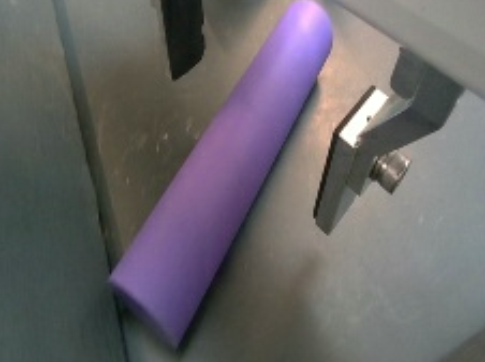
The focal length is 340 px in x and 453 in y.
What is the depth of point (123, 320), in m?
0.141
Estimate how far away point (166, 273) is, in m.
0.118
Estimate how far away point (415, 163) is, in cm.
17.9
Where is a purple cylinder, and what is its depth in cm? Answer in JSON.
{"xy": [174, 258], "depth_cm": 12.1}
